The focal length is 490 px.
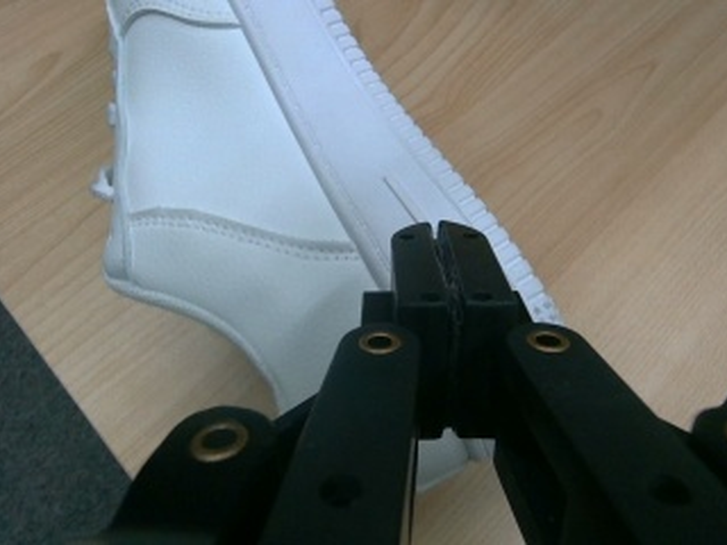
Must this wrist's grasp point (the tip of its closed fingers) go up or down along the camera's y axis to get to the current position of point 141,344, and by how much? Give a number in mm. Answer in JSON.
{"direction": "down", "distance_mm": 23}

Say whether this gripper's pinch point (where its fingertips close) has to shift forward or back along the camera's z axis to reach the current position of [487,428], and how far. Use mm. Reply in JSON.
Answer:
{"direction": "back", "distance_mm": 28}

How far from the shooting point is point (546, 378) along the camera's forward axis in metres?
0.067

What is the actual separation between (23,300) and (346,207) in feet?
0.569

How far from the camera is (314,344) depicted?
0.131 metres

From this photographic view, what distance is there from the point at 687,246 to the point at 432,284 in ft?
0.620

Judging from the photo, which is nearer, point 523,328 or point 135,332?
point 523,328

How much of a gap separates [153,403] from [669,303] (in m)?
0.225

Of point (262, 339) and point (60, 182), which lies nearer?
point (262, 339)

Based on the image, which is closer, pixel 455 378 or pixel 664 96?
pixel 455 378

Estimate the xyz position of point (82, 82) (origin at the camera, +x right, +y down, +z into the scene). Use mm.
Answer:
(-145, -98, 265)

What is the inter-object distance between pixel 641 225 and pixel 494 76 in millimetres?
109

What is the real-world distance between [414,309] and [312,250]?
55mm

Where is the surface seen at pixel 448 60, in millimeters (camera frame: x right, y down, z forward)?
(46, -115, 264)

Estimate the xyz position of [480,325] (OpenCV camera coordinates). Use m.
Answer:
(0.020, 0.009, 0.083)

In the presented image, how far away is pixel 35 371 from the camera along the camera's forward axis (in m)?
0.879

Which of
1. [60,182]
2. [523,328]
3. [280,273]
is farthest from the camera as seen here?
[60,182]

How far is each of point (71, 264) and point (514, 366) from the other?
0.221m

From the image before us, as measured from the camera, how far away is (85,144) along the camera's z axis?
0.252m

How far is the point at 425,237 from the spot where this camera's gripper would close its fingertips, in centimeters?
1.6

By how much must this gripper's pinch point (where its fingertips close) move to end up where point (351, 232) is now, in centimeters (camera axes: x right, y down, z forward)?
(-2.1, -1.8, 2.0)

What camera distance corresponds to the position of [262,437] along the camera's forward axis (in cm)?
6.2

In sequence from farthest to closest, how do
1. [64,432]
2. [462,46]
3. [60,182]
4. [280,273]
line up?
1. [64,432]
2. [462,46]
3. [60,182]
4. [280,273]

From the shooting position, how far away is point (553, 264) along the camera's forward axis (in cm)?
21.8

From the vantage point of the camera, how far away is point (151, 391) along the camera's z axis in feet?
0.689

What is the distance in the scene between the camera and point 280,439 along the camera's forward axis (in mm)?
65

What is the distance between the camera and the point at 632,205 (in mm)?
227
